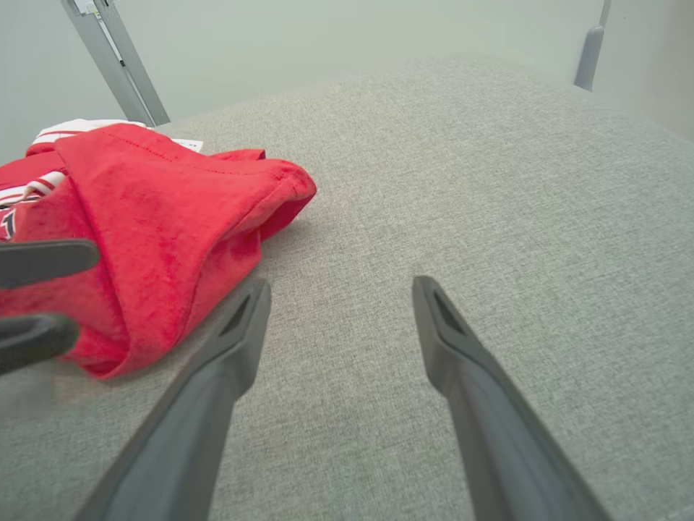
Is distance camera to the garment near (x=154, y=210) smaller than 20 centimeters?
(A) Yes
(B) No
A
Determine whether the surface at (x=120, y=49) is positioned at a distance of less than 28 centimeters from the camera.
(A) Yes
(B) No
B
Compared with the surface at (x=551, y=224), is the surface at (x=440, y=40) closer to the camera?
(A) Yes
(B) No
B
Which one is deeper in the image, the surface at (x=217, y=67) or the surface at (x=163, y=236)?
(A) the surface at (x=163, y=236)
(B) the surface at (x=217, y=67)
B
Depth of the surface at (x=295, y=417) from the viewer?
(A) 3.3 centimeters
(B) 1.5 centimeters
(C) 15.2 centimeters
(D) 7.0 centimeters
C
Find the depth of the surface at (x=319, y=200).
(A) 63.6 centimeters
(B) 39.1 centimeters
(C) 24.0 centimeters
C
